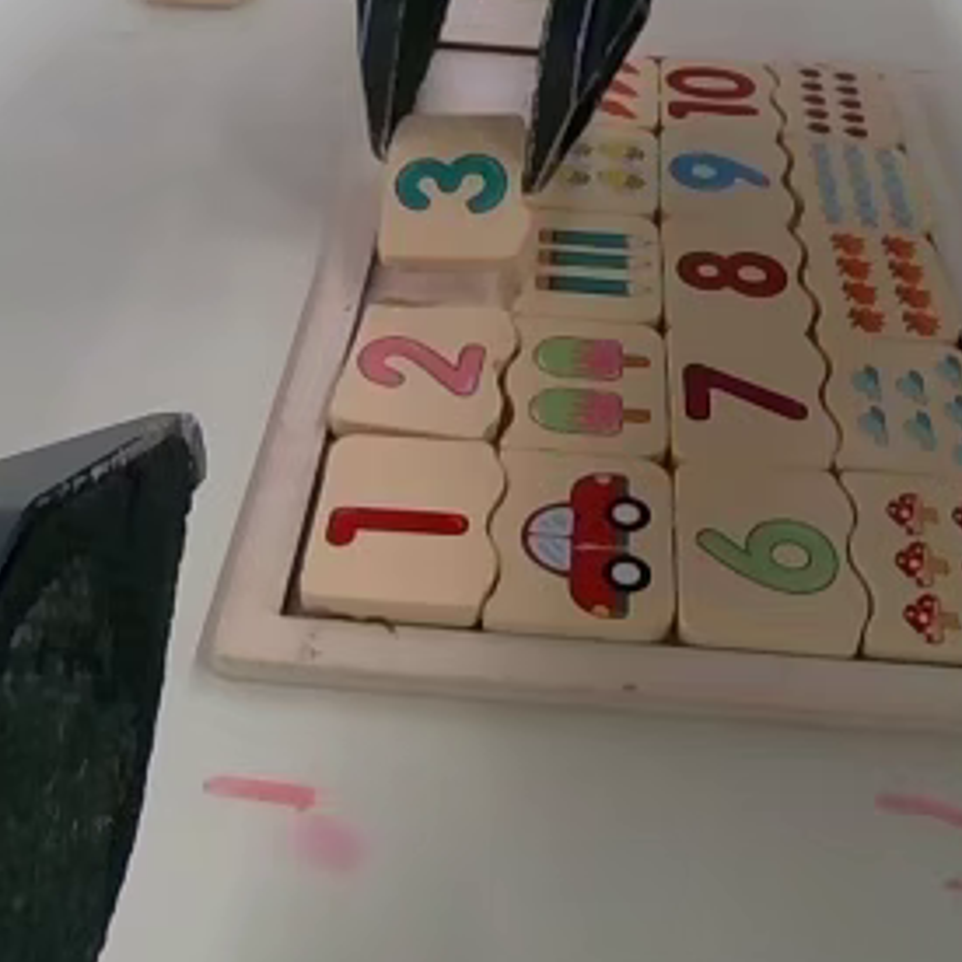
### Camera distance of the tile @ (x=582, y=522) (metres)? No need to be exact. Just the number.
0.22

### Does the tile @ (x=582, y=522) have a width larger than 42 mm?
no

